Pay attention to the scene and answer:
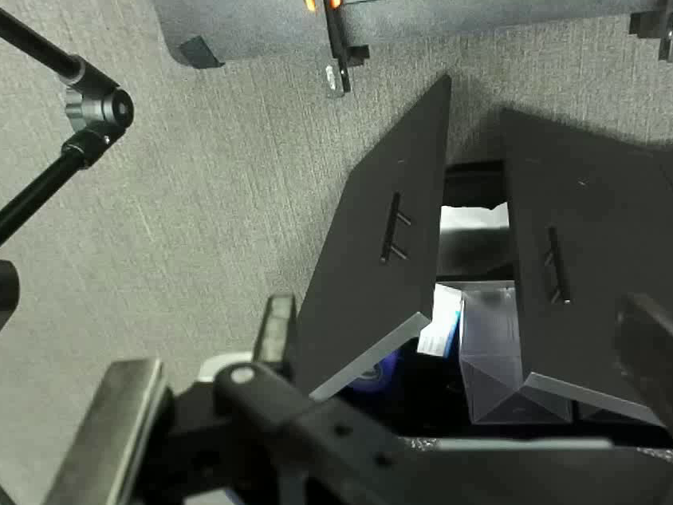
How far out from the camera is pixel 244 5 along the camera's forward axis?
0.52 metres

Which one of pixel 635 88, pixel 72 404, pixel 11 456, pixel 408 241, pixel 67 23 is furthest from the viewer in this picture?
pixel 11 456

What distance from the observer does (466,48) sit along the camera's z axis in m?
1.21

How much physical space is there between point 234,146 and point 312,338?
0.78 m

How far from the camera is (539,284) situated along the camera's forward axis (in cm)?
72.8

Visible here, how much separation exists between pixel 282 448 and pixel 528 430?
86.6cm

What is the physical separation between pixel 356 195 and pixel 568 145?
0.44m

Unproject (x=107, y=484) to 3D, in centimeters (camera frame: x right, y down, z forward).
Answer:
(-3.3, 3.4, 8.6)

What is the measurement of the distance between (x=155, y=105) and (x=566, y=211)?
0.99 m

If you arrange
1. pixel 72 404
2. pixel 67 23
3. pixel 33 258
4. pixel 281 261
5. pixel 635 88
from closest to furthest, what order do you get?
pixel 635 88 → pixel 67 23 → pixel 281 261 → pixel 33 258 → pixel 72 404

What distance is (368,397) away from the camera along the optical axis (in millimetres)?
1013

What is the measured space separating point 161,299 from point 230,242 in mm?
339

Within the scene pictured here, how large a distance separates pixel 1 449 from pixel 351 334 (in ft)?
7.72

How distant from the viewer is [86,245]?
67.84 inches

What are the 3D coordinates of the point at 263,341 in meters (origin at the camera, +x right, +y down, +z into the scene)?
(-0.016, 0.019, 0.128)

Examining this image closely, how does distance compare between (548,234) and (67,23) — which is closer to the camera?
(548,234)

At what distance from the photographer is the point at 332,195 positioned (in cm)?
146.6

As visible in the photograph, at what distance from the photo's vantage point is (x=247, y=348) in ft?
6.02

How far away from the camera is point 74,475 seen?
0.288 feet

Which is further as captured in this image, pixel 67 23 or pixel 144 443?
pixel 67 23

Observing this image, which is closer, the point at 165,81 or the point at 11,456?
the point at 165,81

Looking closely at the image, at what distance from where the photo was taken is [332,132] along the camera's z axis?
1.37 metres

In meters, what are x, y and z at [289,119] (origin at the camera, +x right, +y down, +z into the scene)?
(-0.110, -0.312, 1.376)
